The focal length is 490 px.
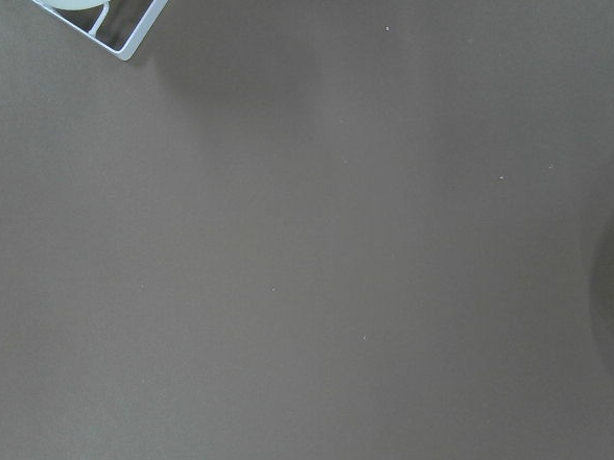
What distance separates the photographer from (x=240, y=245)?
34.2cm

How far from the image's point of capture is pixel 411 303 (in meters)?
0.342

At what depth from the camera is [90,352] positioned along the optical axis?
342 mm

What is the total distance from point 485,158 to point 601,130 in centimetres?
8.5

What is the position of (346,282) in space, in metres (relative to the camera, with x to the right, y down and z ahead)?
(0.028, 0.037, 0.343)

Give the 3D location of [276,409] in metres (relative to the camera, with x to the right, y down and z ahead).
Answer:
(-0.022, 0.127, 0.342)

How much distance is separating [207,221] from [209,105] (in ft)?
0.267

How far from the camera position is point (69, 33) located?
343mm

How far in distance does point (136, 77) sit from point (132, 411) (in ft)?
0.774

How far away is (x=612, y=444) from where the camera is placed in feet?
1.123

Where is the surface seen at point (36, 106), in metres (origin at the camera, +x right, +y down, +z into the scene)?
(-0.191, -0.087, 0.342)

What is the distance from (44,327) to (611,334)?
40.2 centimetres

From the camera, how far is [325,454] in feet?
1.123

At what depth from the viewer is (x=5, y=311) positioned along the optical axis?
342mm

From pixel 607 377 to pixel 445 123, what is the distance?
214mm

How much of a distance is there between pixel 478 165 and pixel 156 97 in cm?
23.2

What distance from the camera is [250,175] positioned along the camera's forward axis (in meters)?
0.343

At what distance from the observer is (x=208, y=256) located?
34.2 cm
